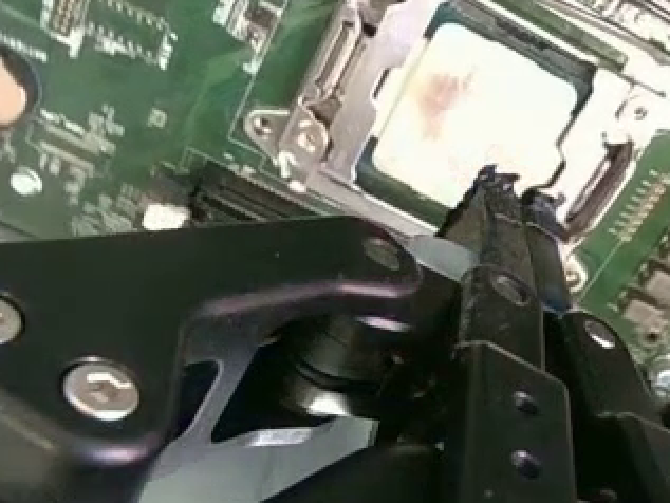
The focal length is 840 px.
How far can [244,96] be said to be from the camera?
22.2 cm

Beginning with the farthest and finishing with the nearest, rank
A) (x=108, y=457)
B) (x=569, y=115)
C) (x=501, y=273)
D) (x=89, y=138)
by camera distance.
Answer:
1. (x=89, y=138)
2. (x=569, y=115)
3. (x=501, y=273)
4. (x=108, y=457)

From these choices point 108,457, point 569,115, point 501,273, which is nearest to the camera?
point 108,457

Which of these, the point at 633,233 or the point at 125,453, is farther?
the point at 633,233

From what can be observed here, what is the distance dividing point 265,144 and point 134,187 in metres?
0.040

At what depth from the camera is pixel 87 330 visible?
77mm

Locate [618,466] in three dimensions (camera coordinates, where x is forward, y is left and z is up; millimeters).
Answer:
(93, -33, -25)

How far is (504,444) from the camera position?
0.266ft

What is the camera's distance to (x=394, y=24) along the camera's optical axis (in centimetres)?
19.9

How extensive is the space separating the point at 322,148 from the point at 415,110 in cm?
2.6

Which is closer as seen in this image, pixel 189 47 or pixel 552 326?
pixel 552 326

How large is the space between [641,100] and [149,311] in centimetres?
15.4

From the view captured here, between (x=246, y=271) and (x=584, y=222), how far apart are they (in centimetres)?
14.4

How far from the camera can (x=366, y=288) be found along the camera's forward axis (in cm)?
10.4

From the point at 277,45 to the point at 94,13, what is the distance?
4.6 centimetres

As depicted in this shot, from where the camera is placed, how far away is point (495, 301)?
0.371ft

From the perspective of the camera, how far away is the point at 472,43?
19.7cm

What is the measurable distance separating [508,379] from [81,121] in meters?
0.171

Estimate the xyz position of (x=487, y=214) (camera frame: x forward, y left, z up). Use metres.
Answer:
(0.145, -0.027, 0.006)

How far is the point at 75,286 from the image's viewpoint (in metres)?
0.082

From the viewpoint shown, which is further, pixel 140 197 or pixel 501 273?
pixel 140 197

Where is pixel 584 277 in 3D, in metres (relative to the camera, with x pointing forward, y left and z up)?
(0.230, -0.070, -0.007)

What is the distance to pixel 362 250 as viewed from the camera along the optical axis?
110mm
